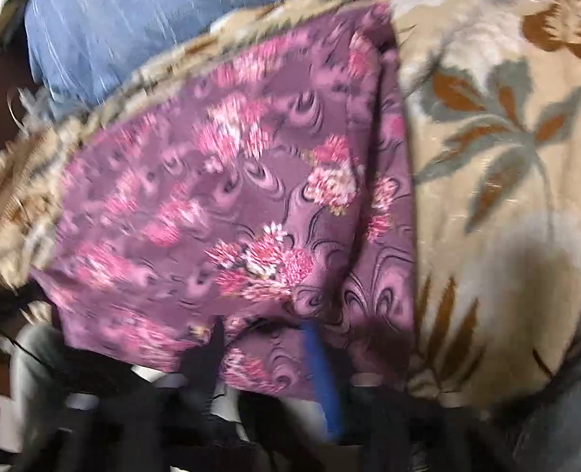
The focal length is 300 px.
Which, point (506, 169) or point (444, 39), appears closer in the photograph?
point (506, 169)

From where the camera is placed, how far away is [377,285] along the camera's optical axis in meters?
0.16

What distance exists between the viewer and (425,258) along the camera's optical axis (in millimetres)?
156

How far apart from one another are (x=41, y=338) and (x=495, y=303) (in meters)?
0.47

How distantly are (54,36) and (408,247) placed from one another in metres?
0.86

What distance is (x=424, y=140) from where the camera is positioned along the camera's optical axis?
174mm

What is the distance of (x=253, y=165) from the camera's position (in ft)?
0.62

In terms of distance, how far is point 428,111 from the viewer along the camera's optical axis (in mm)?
178

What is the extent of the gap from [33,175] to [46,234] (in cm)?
18.0

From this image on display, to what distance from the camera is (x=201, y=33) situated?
1.449ft

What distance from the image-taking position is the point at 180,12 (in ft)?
1.35

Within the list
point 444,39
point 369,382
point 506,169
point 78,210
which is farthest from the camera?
point 78,210

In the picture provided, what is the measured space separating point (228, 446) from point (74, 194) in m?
0.42

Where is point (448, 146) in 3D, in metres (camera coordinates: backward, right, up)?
(-0.165, 0.102, 0.057)

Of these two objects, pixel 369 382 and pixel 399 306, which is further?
pixel 399 306

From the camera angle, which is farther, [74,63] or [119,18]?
[74,63]

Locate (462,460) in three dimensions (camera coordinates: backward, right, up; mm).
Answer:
(-47, 44, -53)

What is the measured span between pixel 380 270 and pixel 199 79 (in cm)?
23.8

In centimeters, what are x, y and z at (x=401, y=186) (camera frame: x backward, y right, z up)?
(-15.9, 6.4, 2.8)

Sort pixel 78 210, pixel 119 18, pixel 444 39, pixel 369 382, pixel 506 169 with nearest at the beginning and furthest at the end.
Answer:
pixel 369 382 → pixel 506 169 → pixel 444 39 → pixel 78 210 → pixel 119 18

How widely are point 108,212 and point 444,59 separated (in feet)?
1.12

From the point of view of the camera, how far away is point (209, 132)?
217 millimetres

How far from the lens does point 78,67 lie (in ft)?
1.61
